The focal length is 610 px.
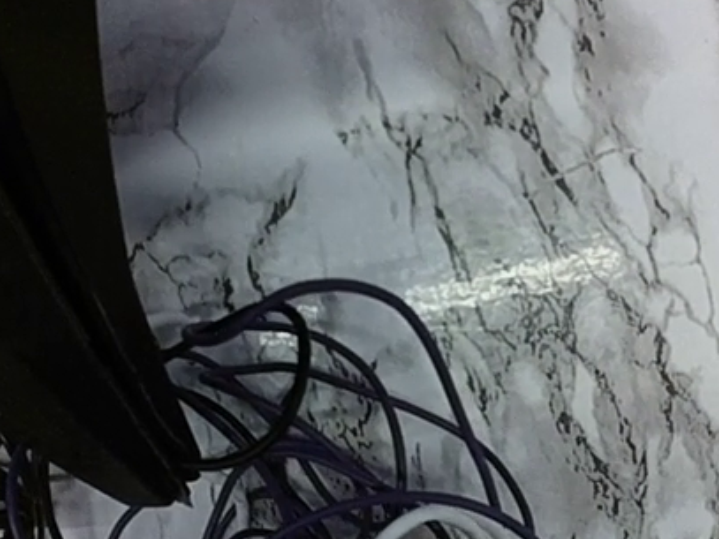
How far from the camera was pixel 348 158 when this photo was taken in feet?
0.415

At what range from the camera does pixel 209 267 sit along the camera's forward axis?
0.126 m

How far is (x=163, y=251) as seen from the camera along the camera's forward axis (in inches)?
4.97

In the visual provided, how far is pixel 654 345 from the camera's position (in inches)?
4.94

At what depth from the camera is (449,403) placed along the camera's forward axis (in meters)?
0.125

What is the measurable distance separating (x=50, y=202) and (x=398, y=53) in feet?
0.278

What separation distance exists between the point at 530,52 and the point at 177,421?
0.105 metres

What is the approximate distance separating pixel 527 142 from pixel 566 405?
0.058 metres

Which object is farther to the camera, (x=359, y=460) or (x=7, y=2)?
(x=359, y=460)

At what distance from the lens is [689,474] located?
0.409ft

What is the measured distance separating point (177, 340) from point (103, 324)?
5.2 cm

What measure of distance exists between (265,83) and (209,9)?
0.023 meters

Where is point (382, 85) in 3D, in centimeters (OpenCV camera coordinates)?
(0.5, -3.9, 12.7)

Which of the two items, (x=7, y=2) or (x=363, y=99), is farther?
(x=363, y=99)

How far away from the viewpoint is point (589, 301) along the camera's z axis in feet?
0.412

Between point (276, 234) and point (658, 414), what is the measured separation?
94mm

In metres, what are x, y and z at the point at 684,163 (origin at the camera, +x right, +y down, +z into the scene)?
(0.075, -0.025, 0.126)

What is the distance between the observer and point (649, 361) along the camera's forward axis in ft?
0.411

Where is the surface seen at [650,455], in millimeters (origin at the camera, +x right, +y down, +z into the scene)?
(67, 43, 125)

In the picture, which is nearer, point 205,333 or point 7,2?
point 7,2

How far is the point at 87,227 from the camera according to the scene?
7.2cm
